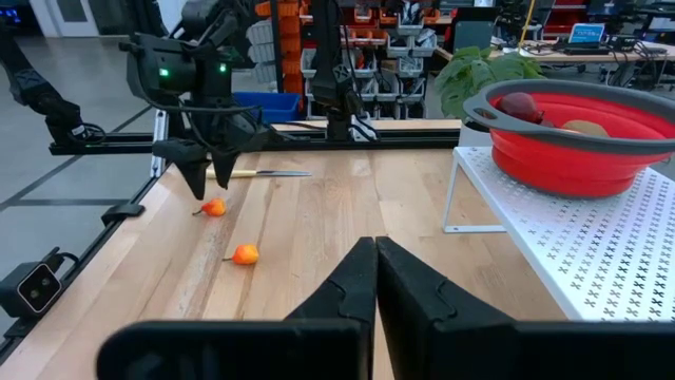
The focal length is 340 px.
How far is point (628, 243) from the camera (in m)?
0.291
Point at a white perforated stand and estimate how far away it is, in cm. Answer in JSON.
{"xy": [596, 246], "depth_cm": 28.8}
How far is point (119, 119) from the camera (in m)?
2.906
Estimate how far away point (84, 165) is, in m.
2.389
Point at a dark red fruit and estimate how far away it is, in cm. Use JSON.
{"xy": [517, 103], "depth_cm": 38.3}
